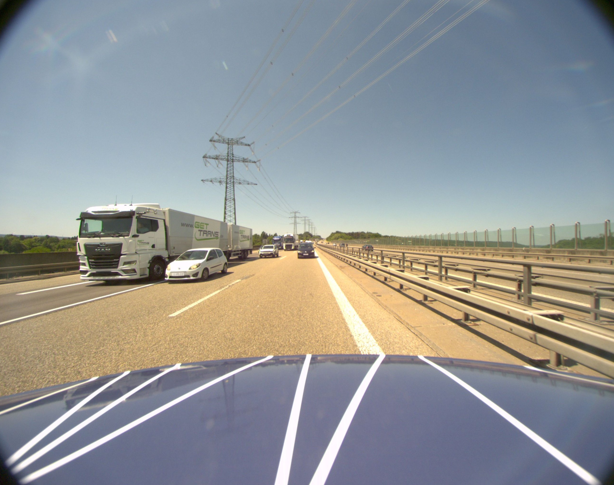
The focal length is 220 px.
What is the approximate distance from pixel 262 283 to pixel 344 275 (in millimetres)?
4122

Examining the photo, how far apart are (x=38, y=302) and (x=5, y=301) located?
55.8 inches

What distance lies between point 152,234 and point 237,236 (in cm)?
1146

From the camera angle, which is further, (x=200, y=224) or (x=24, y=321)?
(x=200, y=224)

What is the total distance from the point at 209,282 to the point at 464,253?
36054mm

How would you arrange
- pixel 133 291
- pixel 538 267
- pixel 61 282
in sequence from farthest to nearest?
pixel 538 267, pixel 61 282, pixel 133 291

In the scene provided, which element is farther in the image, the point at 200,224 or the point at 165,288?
the point at 200,224

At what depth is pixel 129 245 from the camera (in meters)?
9.18

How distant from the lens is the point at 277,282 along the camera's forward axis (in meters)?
9.42

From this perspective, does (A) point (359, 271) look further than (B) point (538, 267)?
No

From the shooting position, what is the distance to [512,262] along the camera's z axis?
20.8m

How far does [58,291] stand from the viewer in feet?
31.2

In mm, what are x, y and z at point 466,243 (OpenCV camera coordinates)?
(24732, 152, 33535)

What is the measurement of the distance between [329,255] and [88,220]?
862 inches

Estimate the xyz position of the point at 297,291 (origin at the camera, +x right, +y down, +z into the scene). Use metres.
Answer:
(-0.33, 1.74, 7.59)

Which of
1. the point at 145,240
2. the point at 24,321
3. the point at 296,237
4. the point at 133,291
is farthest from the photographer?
the point at 296,237

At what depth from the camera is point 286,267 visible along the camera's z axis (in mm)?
15066

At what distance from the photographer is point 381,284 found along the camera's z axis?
8.06 metres

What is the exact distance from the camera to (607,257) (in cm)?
1731

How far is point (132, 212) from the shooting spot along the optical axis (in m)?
10.1

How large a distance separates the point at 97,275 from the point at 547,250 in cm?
3567

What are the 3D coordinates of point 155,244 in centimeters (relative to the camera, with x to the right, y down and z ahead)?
(-727, 9, 1049)

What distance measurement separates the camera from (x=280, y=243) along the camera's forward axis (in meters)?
61.0
